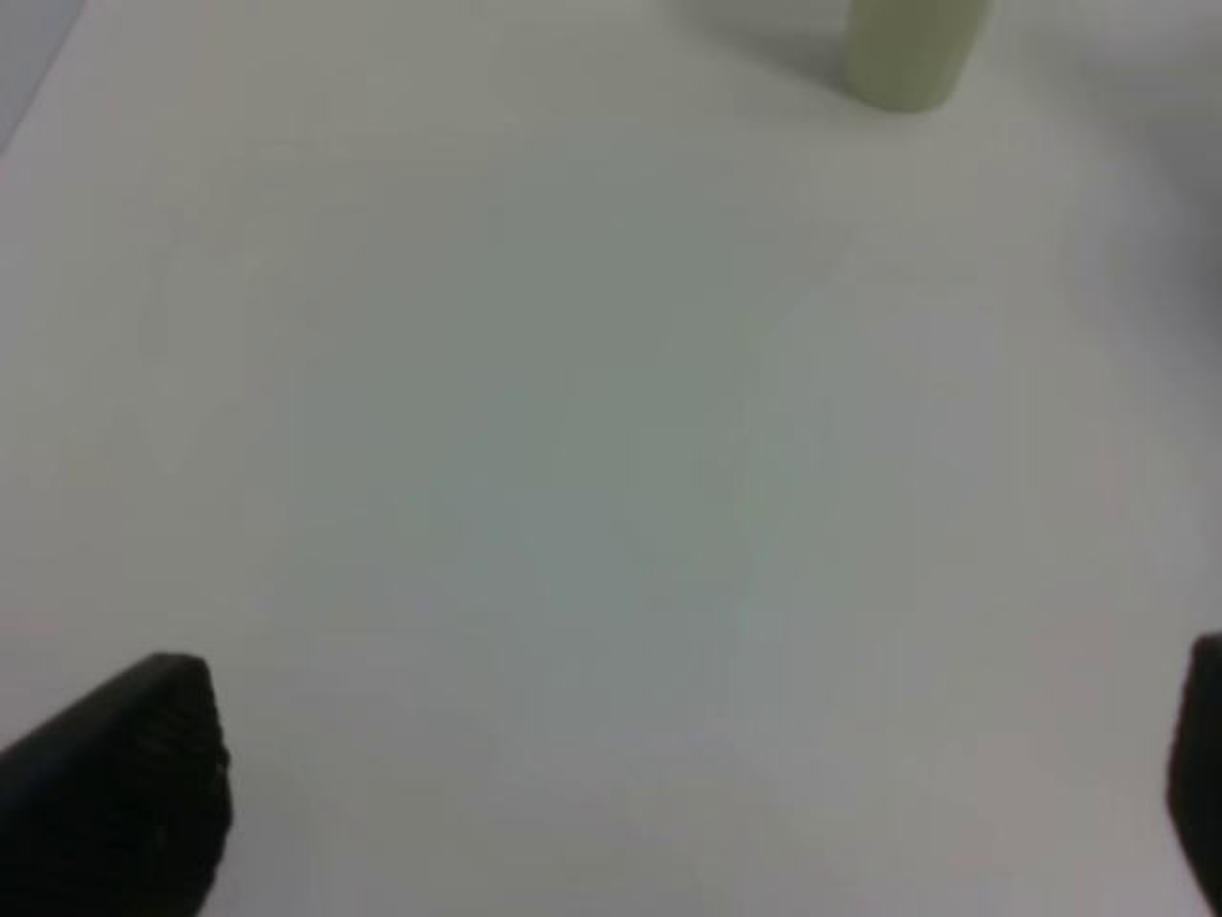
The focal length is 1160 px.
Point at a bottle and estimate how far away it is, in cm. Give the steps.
Pixel: (909, 46)
Endpoints: (846, 55), (969, 55)
Span in the image = 969 - 846 = 123 px
Physical span ~ 4.7 cm
Depth = focal length * physical span / span in the image = 1160 * 4.7 / 123 = 44.3 cm
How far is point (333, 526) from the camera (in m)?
0.346
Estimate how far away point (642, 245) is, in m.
0.429
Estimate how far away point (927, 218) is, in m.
0.443
